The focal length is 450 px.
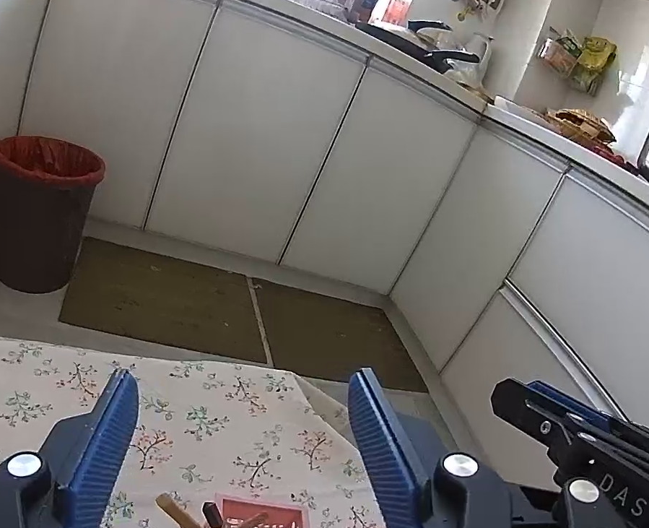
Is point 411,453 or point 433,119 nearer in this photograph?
point 411,453

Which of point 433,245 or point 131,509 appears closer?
point 131,509

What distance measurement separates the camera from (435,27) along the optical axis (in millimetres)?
1241

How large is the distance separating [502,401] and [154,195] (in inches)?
41.90

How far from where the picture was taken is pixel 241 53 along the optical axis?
95.8 cm

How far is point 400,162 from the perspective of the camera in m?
1.230

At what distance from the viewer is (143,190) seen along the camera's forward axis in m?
1.069

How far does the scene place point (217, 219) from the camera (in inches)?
46.29

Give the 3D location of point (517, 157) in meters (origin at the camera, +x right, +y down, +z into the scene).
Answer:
(0.517, -0.273, 1.072)

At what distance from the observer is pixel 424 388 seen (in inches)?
48.82

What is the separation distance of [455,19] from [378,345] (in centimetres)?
131.1

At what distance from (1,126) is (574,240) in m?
1.291

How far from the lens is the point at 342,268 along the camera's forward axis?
137.6 centimetres

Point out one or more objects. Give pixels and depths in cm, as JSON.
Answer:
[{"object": "bench", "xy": [16, 397], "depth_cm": 36.1}]

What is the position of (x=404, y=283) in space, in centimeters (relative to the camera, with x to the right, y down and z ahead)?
(25.7, 6.1, 141.0)

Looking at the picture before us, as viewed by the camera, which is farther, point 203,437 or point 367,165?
point 367,165

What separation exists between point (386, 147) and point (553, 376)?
2.382ft

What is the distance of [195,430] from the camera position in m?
0.448
